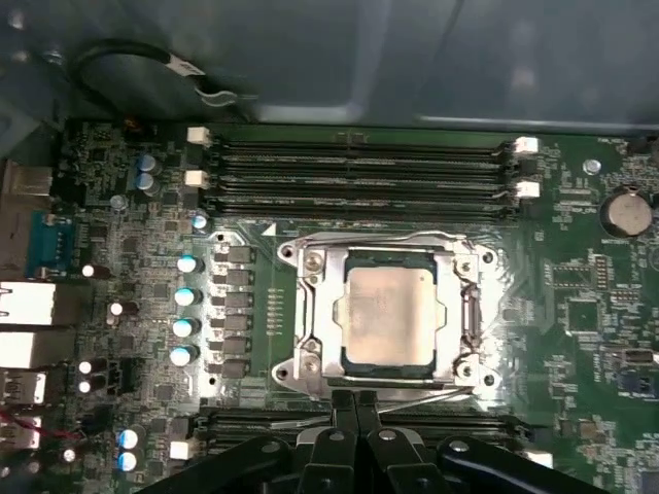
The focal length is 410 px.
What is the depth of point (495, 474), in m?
0.096
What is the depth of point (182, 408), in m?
0.183
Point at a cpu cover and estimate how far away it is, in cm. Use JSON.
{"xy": [314, 309], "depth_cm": 18.4}
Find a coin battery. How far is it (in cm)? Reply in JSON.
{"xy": [627, 214], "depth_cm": 18.9}
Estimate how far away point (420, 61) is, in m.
0.149
